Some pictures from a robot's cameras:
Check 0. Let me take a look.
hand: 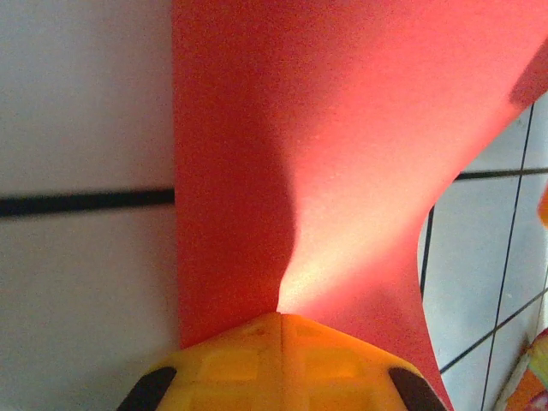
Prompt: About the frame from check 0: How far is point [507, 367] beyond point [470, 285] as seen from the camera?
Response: 6.8 cm

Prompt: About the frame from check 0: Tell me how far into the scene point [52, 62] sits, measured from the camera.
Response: 5.4 cm

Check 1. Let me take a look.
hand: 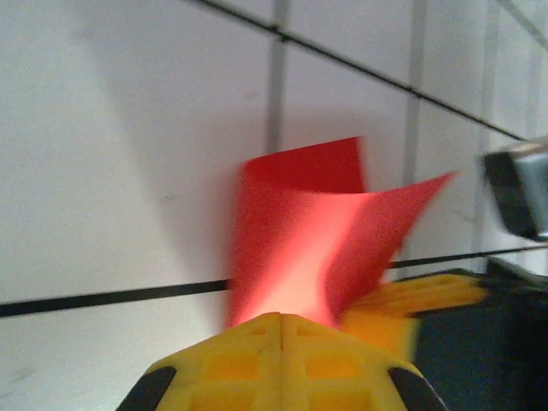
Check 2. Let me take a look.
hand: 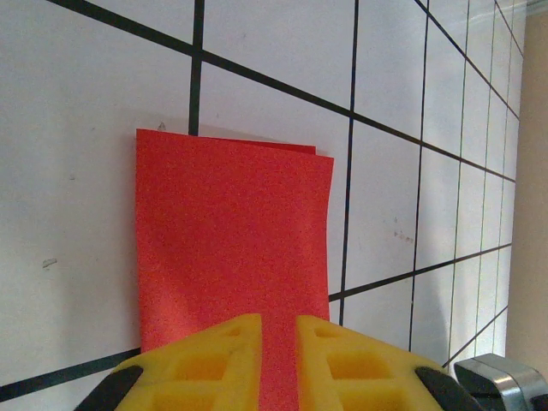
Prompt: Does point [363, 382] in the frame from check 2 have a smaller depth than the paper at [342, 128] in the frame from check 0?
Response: yes

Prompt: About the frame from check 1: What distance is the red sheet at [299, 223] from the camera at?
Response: 14.0 cm

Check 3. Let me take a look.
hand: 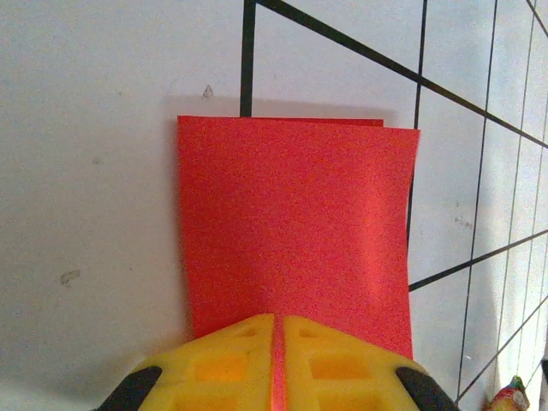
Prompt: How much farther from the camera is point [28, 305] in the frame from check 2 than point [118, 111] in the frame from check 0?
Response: 2.3 cm

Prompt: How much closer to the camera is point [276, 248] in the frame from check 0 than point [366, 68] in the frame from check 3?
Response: 3.1 cm

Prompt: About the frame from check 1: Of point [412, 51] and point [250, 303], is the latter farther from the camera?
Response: no

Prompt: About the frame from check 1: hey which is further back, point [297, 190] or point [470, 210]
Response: point [470, 210]

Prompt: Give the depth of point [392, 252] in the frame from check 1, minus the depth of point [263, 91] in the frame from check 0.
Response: 10.2 cm

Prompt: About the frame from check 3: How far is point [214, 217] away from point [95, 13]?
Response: 4.8 cm

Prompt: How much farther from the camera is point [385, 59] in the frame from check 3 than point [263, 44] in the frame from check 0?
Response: 5.6 cm

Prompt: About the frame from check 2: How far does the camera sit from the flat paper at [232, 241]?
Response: 13.1 cm

